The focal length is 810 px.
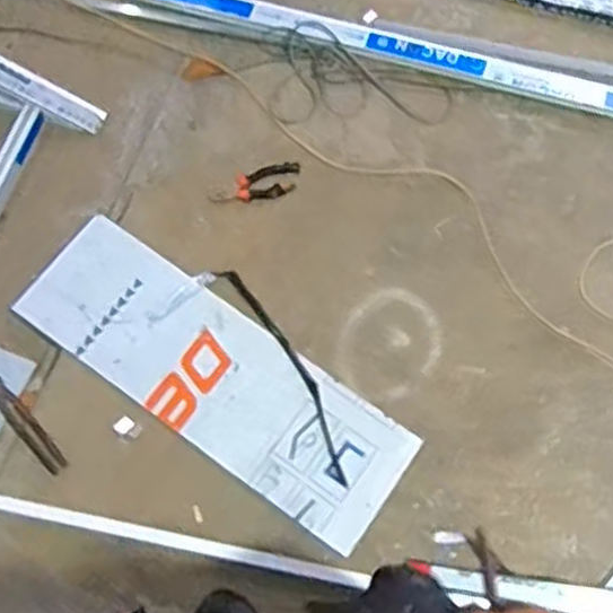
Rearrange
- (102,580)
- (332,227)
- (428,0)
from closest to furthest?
(102,580) → (332,227) → (428,0)

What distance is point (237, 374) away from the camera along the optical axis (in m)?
1.445

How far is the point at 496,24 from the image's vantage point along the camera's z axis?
1.687 metres

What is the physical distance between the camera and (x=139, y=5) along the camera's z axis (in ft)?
5.671

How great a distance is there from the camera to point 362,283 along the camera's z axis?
148.8 centimetres

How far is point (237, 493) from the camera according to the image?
4.557ft

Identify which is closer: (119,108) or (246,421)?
(246,421)

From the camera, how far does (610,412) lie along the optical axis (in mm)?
1413

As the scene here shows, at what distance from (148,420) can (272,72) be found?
0.749m

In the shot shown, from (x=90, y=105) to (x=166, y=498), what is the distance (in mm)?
791

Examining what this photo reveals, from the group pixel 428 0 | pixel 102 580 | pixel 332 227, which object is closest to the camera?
pixel 102 580

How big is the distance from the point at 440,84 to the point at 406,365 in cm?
59.6

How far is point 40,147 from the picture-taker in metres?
1.613

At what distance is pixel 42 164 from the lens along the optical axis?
161.2 cm

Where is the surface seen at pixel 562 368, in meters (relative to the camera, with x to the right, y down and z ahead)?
(0.461, 0.111, 1.434)

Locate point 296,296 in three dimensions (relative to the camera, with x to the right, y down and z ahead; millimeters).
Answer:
(-17, -20, 1495)

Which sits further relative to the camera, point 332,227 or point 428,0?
point 428,0

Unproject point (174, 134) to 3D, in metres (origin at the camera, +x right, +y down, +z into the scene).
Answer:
(-0.264, -0.347, 1.640)

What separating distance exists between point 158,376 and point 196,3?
32.15 inches

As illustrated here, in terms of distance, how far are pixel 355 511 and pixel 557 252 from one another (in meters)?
0.616

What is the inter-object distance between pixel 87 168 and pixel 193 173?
0.208 m

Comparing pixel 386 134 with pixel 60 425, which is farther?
pixel 386 134

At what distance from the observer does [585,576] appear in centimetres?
132.5
